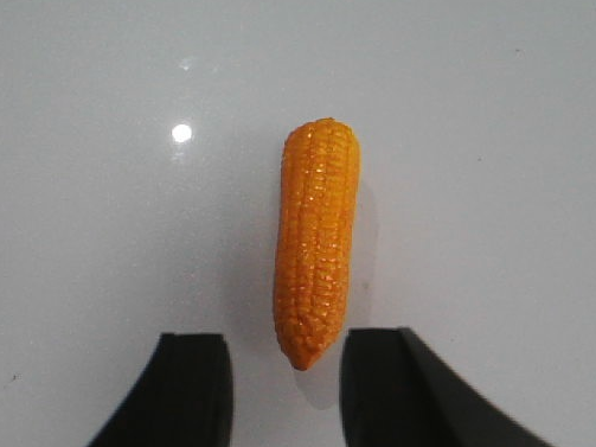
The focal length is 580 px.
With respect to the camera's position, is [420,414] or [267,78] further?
[267,78]

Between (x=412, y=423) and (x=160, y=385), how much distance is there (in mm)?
42

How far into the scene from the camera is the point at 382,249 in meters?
0.340

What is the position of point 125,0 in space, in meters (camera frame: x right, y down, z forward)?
(-0.124, -0.160, 0.415)

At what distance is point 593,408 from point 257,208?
20.7 cm

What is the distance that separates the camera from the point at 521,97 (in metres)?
0.374

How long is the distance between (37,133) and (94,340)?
145 mm

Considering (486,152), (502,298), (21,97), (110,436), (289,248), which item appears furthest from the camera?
(21,97)

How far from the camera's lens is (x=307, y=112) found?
37.6cm

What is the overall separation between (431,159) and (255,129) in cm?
11.2

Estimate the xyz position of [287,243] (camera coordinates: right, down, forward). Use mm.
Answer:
(-6, 10, 300)

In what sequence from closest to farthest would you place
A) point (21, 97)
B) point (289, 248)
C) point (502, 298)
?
point (289, 248), point (502, 298), point (21, 97)

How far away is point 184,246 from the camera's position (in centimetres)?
34.5

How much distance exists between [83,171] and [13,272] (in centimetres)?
7.4

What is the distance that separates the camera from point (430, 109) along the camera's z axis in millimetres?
373

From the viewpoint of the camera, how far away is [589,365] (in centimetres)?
31.4

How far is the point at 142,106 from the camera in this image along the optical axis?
1.252 ft

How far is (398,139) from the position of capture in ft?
1.201

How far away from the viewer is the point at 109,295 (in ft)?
1.097

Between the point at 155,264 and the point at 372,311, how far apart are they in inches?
5.05

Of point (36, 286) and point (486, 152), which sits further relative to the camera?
point (486, 152)

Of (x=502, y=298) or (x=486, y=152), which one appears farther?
(x=486, y=152)

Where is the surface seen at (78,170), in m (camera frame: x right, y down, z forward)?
(-0.139, -0.034, 0.365)
